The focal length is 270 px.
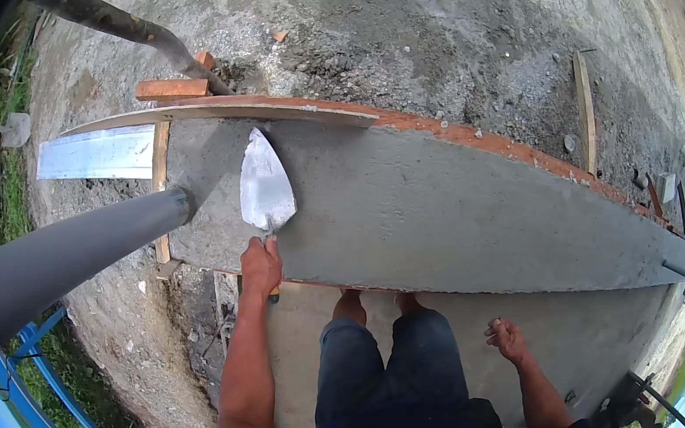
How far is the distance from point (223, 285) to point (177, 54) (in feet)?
2.524

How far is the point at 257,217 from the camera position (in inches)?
21.22

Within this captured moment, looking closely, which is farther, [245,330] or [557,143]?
[557,143]

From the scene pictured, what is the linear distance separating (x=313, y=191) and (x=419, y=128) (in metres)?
0.283

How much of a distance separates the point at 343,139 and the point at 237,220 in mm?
291

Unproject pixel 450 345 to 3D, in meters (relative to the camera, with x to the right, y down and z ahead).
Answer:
(0.275, 0.333, 0.591)

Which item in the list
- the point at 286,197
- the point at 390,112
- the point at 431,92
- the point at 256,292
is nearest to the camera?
the point at 256,292

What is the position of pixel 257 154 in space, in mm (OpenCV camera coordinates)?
(-172, -121, 519)

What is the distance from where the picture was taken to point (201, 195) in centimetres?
56.1

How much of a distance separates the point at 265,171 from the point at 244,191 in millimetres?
60

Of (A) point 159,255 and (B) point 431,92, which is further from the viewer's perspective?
(B) point 431,92

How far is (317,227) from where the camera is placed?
23.01 inches

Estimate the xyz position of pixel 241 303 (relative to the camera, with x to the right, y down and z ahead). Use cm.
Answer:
(-16.1, 13.8, 39.1)

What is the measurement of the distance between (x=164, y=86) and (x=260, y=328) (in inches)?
23.79

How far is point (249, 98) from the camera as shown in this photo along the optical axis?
568mm

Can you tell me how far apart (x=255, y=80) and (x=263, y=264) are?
66.5cm

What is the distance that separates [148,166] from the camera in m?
0.602

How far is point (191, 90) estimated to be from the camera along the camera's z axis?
1.801ft

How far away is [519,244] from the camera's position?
615 millimetres

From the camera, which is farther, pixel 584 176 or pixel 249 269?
pixel 584 176

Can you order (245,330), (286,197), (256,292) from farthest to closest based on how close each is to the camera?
(286,197)
(256,292)
(245,330)

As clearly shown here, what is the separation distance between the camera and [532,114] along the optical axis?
0.834 metres

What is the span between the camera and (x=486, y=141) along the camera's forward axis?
0.604m
